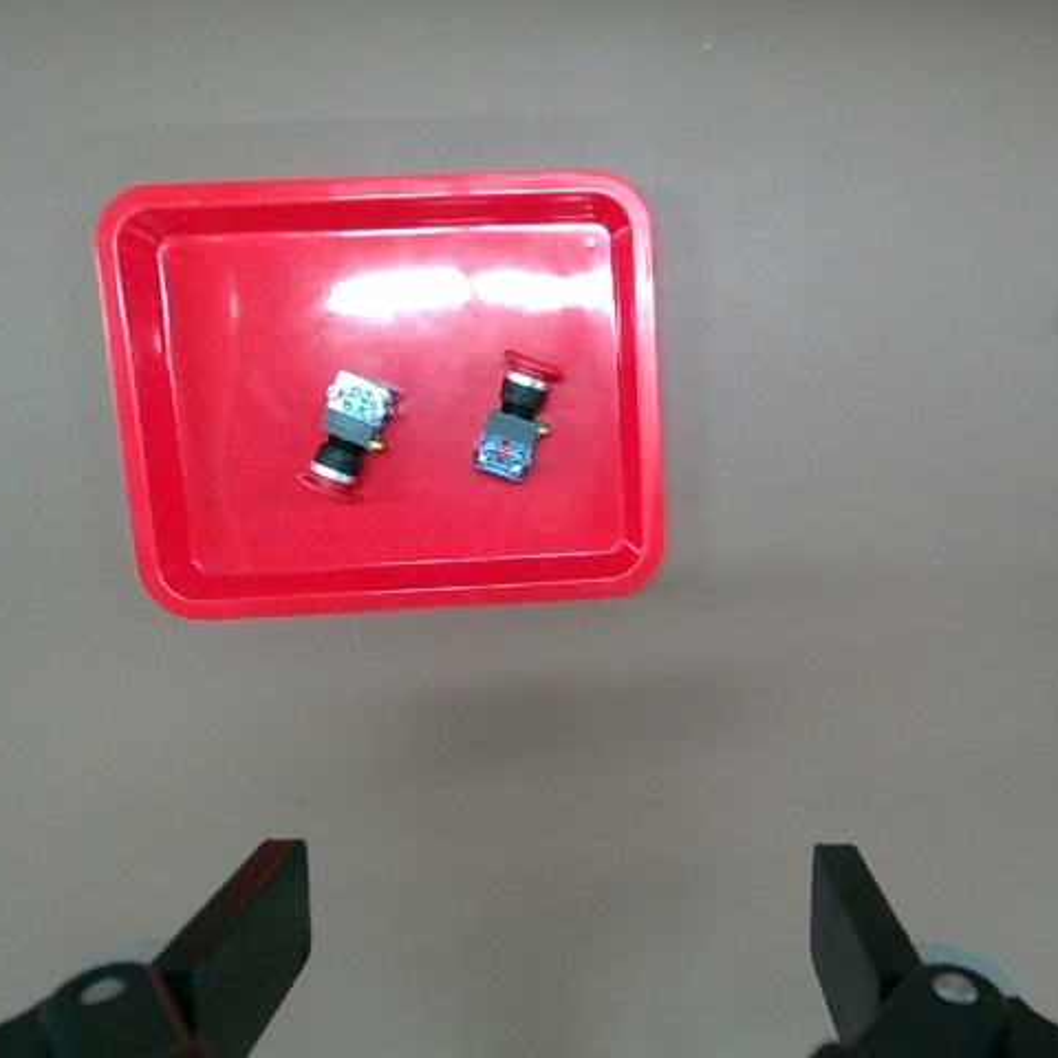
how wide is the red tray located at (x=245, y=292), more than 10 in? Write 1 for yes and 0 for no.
1

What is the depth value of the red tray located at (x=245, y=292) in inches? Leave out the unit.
21.1

